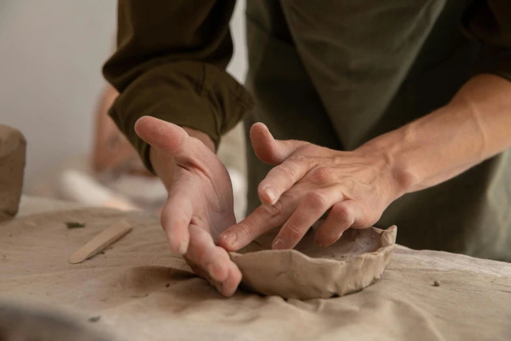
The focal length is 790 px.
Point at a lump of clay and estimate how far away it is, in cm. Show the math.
Pixel: (318, 265)
Endpoints: (243, 276), (389, 255)
Size in the image = sqrt((389 - 243)^2 + (276 - 255)^2) = 148 px
Actual size: about 13.5 cm
Depth = focal length * actual size / size in the image = 790 * 13.5 / 148 = 72.1 cm
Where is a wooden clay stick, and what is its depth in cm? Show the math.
Pixel: (101, 242)
Endpoints: (69, 262), (128, 223)
Size in the image = sqrt((128 - 69)^2 + (262 - 223)^2) = 71 px
Actual size: about 8.0 cm
Depth = focal length * actual size / size in the image = 790 * 8.0 / 71 = 89.0 cm
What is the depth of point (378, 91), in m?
0.959
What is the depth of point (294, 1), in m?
0.920
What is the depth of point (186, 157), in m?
0.767
